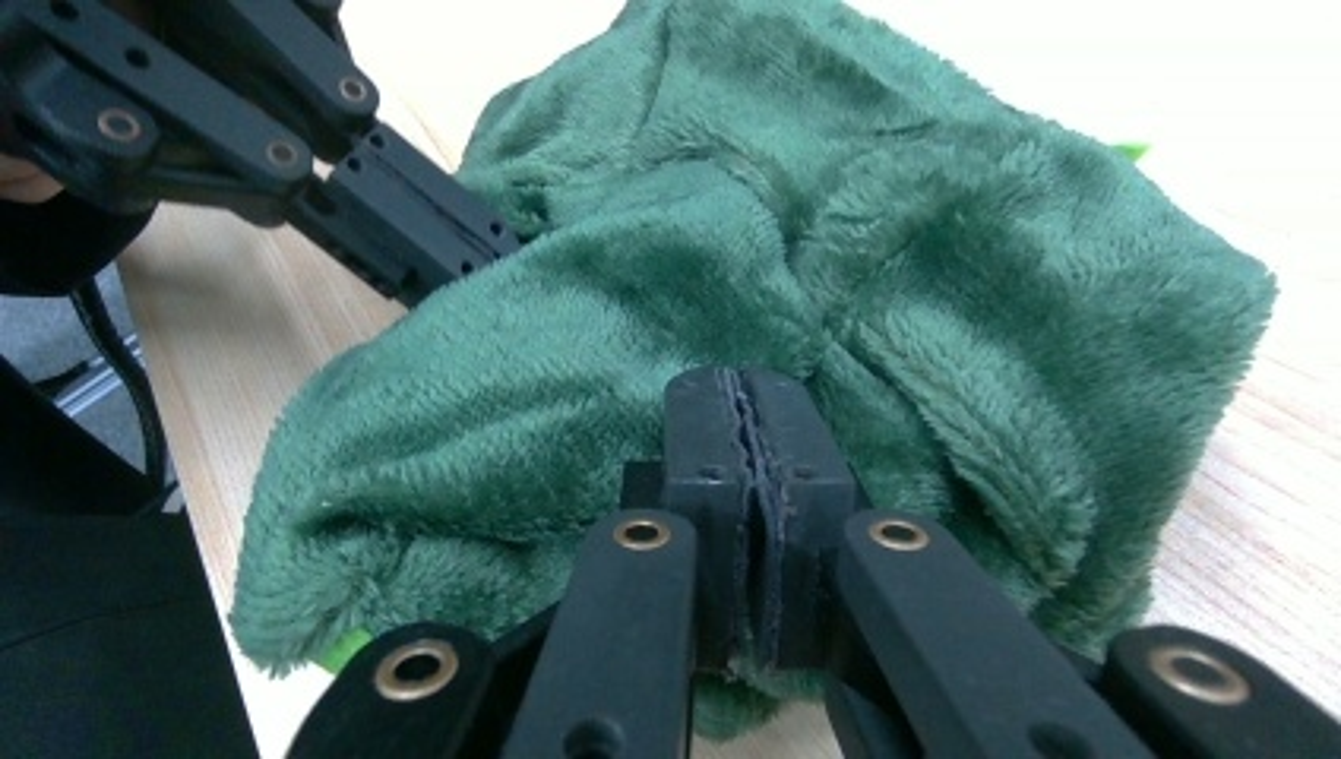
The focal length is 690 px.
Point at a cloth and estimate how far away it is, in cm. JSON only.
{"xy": [823, 270], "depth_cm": 11.6}
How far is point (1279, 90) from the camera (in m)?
0.17
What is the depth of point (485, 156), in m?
0.17
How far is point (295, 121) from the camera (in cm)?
13.4
